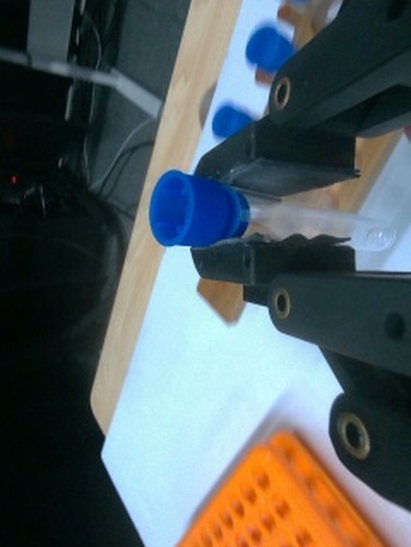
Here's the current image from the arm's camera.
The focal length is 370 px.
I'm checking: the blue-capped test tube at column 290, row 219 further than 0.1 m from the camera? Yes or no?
no
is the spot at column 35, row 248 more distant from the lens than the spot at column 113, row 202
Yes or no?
no
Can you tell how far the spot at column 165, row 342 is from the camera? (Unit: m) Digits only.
0.43
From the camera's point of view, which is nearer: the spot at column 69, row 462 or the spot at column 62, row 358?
spot at column 69, row 462
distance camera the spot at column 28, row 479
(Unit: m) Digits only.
1.16
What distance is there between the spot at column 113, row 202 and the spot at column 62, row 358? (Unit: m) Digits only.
0.74
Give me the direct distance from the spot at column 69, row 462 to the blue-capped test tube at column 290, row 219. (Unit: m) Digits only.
1.41
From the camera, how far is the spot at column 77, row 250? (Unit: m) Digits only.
1.56
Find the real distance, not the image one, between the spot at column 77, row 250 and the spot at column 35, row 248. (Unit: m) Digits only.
0.17
